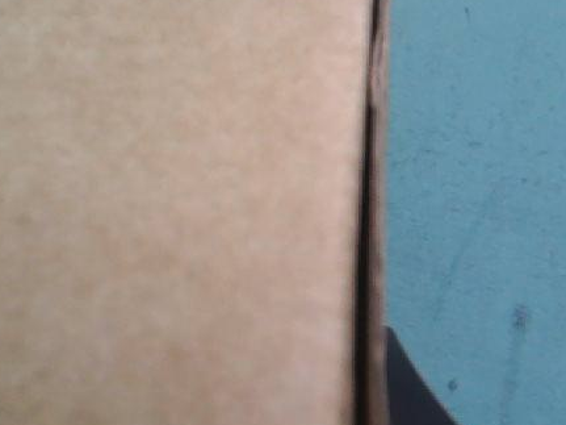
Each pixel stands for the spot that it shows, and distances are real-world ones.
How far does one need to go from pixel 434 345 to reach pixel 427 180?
69mm

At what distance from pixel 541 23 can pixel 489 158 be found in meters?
0.076

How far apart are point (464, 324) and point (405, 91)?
4.20 inches

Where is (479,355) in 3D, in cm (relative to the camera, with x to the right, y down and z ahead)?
(7.6, 5.5, 24.6)

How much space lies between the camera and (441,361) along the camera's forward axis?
0.810 feet

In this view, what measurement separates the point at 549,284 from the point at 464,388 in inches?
2.15

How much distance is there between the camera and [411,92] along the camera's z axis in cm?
28.8

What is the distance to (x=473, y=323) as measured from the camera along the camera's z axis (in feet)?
0.823

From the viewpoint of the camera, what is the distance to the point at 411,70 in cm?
29.2

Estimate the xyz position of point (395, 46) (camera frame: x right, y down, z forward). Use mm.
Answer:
(52, -77, 297)

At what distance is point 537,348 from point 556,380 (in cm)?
1.3

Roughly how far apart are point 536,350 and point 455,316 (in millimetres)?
33

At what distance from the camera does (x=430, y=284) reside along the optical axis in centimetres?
25.7

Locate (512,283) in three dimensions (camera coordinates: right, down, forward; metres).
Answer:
(0.092, 0.029, 0.255)

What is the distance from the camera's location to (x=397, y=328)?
253mm

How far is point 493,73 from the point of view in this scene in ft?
0.946

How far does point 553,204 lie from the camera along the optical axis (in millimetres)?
265

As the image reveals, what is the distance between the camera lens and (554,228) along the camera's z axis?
26.1 centimetres
